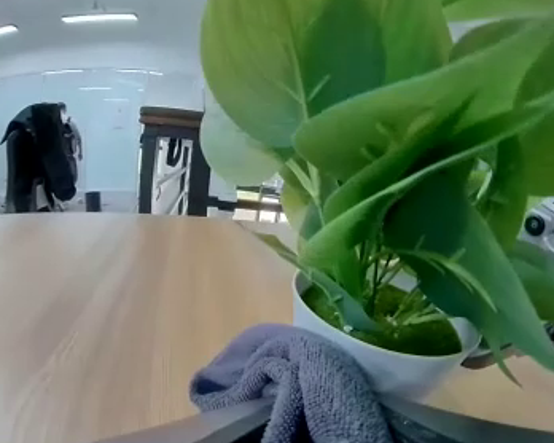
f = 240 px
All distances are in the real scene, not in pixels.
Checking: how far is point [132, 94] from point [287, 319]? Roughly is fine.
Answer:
That's roughly 487 centimetres.
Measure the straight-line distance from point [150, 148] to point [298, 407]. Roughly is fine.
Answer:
That's roughly 74 centimetres.
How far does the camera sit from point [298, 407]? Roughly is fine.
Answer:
7 centimetres, roughly.
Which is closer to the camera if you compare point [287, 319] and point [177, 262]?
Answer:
Point [287, 319].
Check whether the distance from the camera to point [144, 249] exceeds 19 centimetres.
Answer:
yes
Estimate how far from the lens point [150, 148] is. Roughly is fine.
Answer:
Estimated at 66 centimetres.
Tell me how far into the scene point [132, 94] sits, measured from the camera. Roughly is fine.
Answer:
It's roughly 380 centimetres from the lens.
